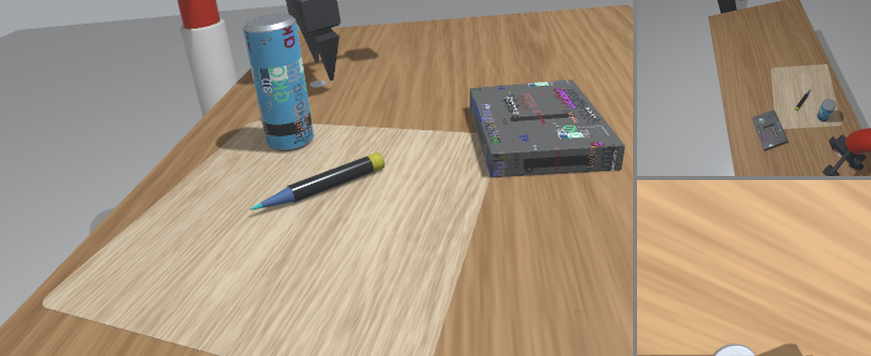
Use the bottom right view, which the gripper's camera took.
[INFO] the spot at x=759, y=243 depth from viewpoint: 15.7 centimetres
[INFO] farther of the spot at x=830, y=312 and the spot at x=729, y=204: the spot at x=830, y=312
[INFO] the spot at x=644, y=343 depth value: 17.1 centimetres
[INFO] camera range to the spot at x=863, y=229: 16.0 centimetres
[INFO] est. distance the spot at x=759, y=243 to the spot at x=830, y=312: 5.0 centimetres
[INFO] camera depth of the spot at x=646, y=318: 16.6 centimetres
